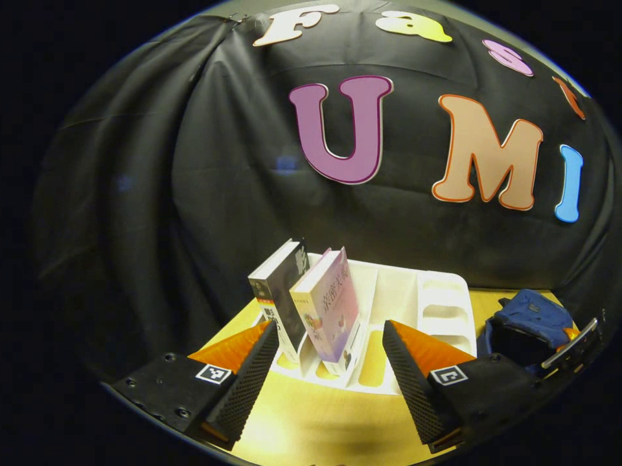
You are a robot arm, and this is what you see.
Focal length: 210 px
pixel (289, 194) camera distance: 57.7 centimetres.
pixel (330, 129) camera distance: 44.3 centimetres.
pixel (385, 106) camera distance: 36.0 centimetres.
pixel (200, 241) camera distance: 59.8 centimetres.
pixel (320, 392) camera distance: 26.7 centimetres.
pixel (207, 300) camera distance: 66.1 centimetres.
